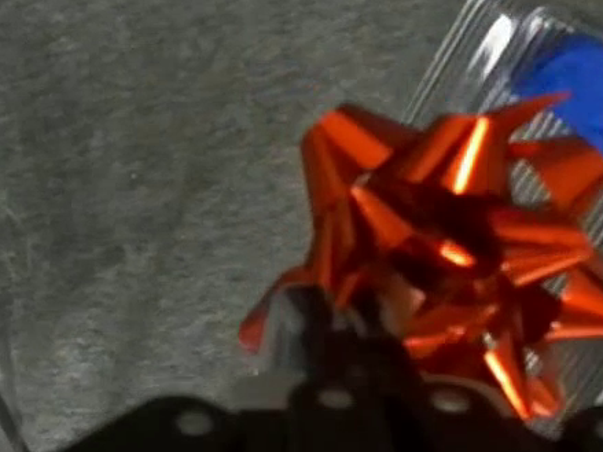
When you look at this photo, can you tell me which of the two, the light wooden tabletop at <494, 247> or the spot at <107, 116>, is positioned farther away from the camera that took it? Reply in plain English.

I can't answer that: there isn't a light wooden tabletop in the photo.

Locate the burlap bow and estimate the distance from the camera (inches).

I don't see a burlap bow.

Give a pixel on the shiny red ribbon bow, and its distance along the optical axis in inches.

<460, 231>, 6.5 inches

